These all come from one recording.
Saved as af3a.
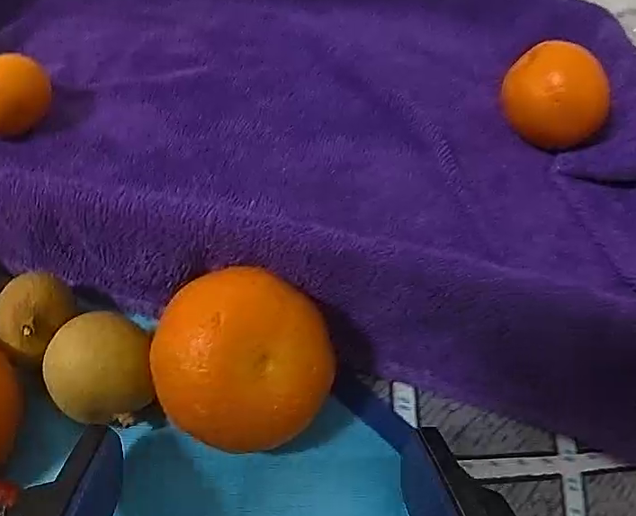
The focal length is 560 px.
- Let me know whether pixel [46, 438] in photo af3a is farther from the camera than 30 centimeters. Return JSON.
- {"result": false}
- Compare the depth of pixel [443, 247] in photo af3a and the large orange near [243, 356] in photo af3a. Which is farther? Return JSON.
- {"result": "pixel [443, 247] in photo af3a"}
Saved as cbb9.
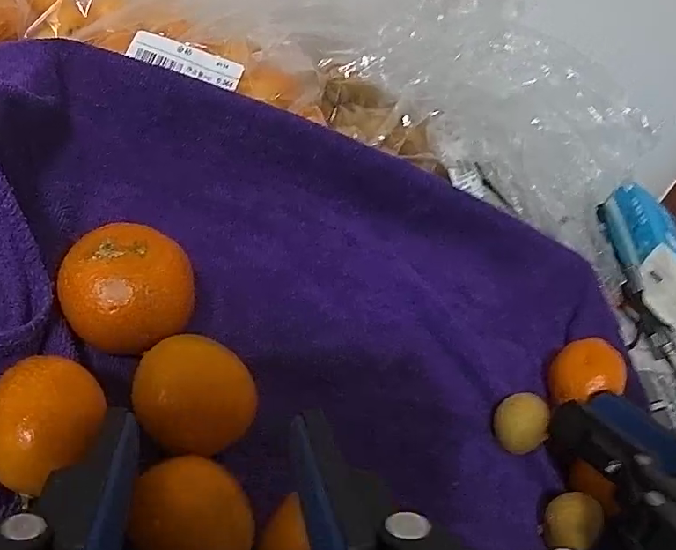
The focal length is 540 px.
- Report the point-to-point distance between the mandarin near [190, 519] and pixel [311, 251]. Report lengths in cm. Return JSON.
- {"result_cm": 14.4}
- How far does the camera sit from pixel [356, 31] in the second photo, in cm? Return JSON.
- {"result_cm": 30.9}
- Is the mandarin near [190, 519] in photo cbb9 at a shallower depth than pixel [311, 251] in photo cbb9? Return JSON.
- {"result": true}
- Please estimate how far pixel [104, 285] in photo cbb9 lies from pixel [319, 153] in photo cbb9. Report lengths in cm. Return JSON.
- {"result_cm": 13.8}
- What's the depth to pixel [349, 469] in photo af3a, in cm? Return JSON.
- {"result_cm": 12.0}
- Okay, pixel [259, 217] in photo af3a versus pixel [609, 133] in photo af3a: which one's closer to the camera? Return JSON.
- {"result": "pixel [259, 217] in photo af3a"}
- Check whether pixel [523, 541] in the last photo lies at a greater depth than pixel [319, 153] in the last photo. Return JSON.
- {"result": false}
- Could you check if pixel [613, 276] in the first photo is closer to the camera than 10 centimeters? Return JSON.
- {"result": false}
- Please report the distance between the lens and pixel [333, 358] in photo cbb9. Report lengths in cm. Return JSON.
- {"result_cm": 20.2}
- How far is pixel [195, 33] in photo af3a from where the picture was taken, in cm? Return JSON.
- {"result_cm": 24.5}
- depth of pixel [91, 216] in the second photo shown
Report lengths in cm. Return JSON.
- {"result_cm": 18.4}
